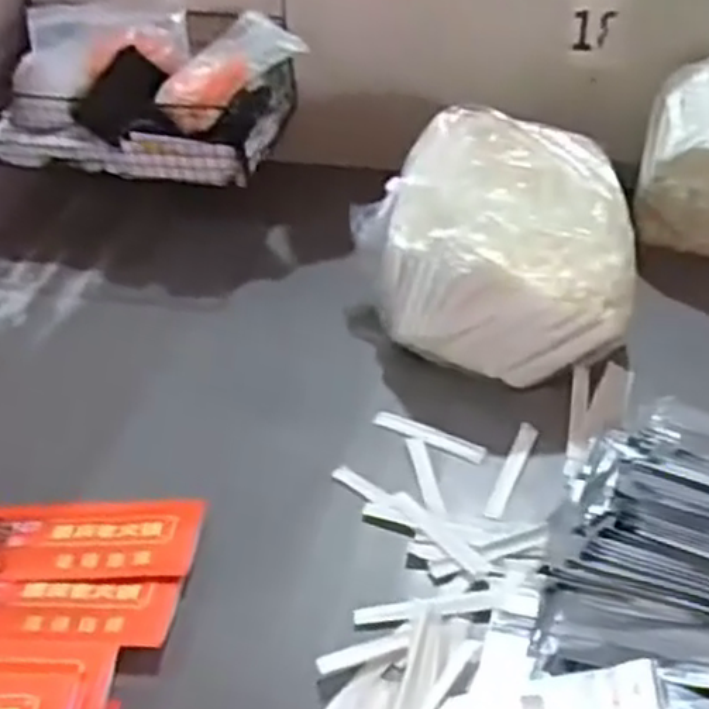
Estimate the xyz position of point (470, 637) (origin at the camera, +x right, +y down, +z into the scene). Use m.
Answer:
(0.070, 0.172, 0.552)

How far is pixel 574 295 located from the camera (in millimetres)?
671

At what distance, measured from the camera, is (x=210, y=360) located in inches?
28.89

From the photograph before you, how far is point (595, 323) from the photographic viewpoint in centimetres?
67.2

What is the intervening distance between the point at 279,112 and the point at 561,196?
0.303 meters

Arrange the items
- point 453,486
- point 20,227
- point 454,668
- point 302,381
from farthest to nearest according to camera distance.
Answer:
point 20,227, point 302,381, point 453,486, point 454,668

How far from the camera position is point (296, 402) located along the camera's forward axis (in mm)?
711

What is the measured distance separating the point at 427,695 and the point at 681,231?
51.3cm

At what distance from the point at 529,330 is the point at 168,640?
0.330 meters

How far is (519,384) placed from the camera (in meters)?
0.705

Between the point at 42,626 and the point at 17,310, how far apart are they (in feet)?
1.170

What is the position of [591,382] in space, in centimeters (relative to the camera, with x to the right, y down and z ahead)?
(18.3, 2.2, 71.2)

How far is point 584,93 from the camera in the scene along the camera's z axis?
0.903m

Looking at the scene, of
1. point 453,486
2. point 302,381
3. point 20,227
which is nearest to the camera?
point 453,486

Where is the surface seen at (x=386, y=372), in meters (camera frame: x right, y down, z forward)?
(0.026, 0.015, 0.744)

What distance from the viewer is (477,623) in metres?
0.561

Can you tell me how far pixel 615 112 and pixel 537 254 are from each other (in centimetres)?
28.9

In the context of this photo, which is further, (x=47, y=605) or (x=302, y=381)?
(x=302, y=381)

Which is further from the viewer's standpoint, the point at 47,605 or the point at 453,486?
the point at 453,486

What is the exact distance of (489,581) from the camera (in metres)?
0.582

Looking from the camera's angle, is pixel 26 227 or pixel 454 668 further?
pixel 26 227

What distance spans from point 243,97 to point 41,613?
0.468 m

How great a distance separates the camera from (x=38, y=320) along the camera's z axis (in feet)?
2.673
